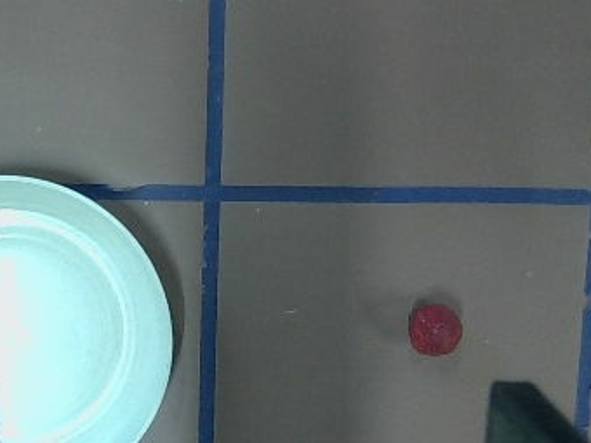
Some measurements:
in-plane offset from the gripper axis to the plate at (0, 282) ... Left by 13 cm; down by 8 cm.
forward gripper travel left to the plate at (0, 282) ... 33 cm.
